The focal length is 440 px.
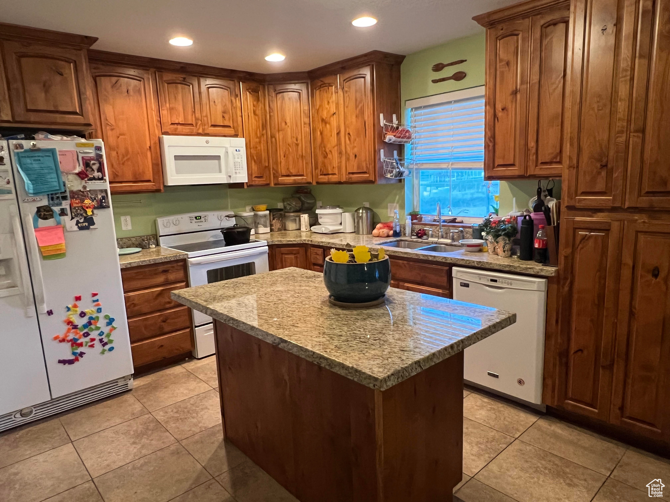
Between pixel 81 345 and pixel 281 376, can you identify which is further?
pixel 81 345

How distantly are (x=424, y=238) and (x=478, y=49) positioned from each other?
1.44 meters

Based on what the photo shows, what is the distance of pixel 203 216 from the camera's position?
13.3ft

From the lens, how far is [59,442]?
2.52 meters

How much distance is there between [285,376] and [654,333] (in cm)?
173

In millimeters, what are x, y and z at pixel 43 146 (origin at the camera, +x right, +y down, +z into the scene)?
(-1693, -609, 2572)

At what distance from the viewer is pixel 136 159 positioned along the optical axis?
135 inches

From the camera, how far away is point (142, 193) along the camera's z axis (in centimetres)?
371

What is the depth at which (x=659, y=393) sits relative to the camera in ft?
6.93

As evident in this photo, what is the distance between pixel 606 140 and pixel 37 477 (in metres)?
3.25

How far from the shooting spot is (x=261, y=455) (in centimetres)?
218

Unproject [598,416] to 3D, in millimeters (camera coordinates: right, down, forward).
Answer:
(1386, 874, 2334)

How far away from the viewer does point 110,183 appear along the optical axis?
3344mm

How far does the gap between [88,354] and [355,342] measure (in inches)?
89.0

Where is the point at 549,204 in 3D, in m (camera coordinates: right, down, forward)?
(1.24, -0.27, 2.56)

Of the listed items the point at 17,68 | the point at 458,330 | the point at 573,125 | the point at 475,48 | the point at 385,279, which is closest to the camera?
the point at 458,330

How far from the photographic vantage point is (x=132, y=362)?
312 centimetres

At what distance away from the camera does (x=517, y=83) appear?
8.57ft

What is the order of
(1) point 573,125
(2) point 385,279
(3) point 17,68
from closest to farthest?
1. (2) point 385,279
2. (1) point 573,125
3. (3) point 17,68

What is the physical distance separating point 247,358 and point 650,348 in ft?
6.26

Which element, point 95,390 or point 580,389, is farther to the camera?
point 95,390

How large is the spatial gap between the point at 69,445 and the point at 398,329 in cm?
214

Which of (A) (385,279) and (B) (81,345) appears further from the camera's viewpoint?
(B) (81,345)
